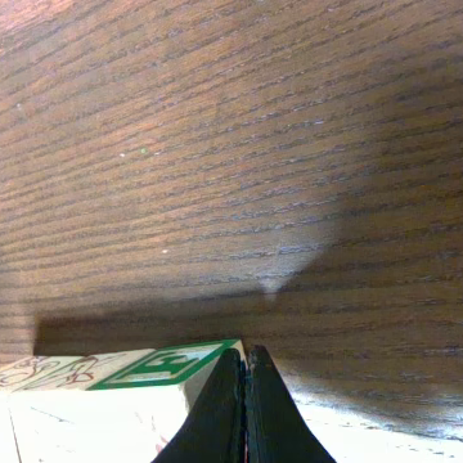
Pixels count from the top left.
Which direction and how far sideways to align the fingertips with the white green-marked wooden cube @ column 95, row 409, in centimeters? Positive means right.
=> -3.2
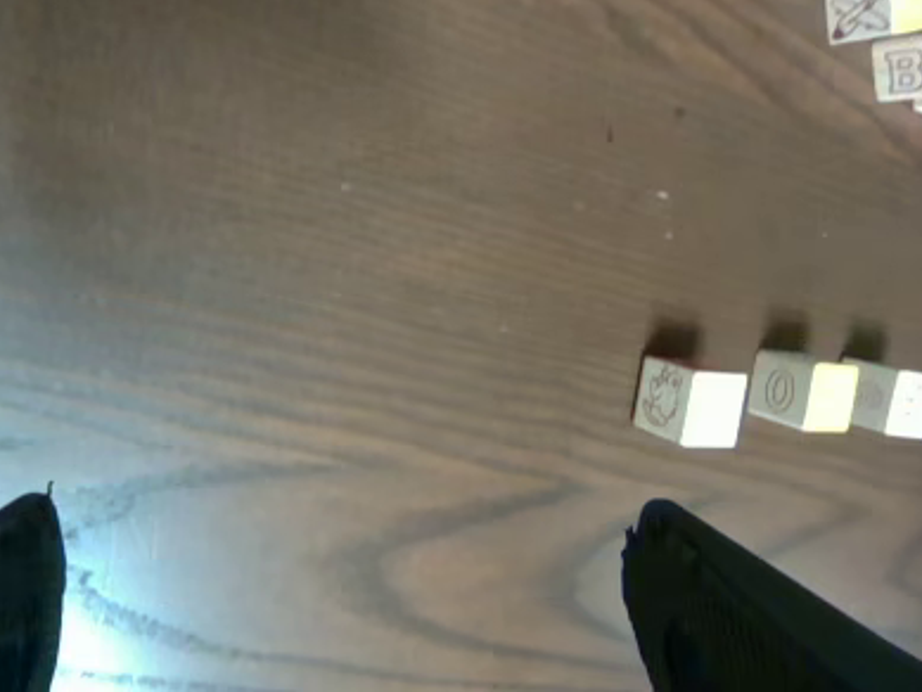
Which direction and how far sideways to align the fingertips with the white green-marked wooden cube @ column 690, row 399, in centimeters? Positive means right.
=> 13.6
